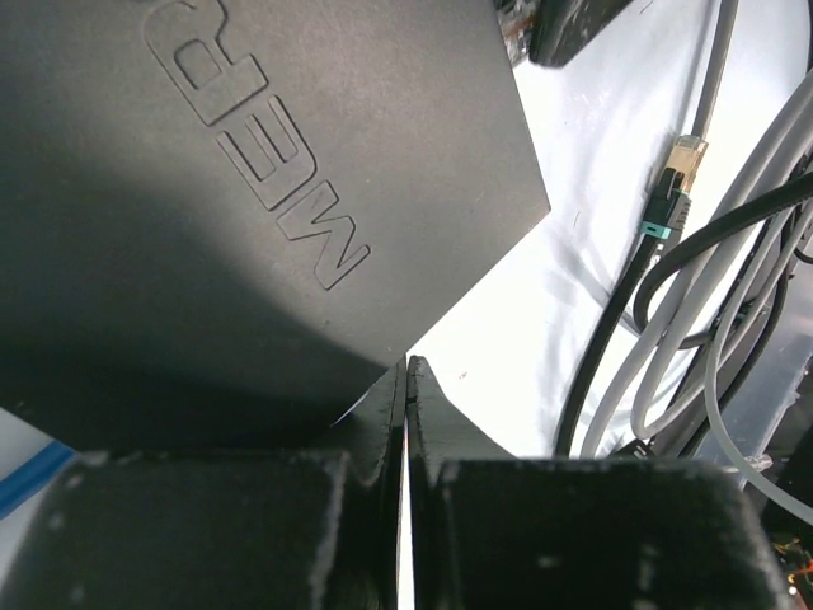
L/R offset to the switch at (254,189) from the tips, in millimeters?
22 mm to the left.
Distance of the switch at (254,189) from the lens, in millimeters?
About 75 mm.
